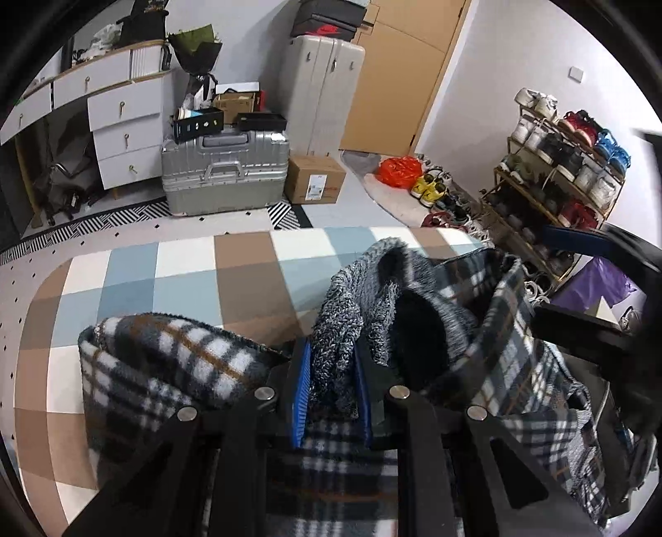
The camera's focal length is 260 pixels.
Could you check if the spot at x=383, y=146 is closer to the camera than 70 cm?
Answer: nope
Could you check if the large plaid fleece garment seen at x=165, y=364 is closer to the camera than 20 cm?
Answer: yep
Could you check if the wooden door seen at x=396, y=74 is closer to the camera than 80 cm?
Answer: nope
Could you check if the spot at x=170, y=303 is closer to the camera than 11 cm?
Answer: nope
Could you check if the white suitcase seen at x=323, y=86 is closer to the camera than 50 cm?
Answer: nope
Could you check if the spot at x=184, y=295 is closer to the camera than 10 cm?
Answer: nope
